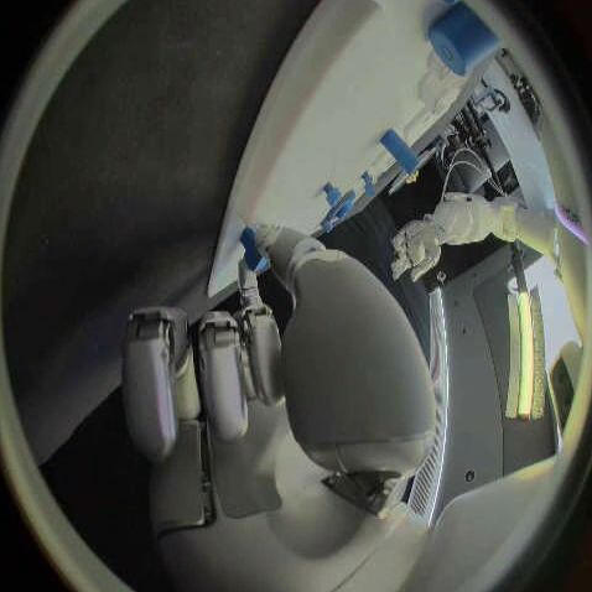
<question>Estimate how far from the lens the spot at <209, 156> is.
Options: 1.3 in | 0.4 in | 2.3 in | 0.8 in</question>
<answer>2.3 in</answer>
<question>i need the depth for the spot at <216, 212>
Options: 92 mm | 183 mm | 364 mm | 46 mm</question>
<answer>92 mm</answer>
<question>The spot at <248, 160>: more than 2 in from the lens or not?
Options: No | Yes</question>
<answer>Yes</answer>
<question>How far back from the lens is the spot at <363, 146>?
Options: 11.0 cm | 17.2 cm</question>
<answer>11.0 cm</answer>
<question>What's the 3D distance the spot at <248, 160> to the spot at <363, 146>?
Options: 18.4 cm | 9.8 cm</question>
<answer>9.8 cm</answer>
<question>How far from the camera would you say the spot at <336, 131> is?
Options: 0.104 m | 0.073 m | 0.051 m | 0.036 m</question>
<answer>0.073 m</answer>
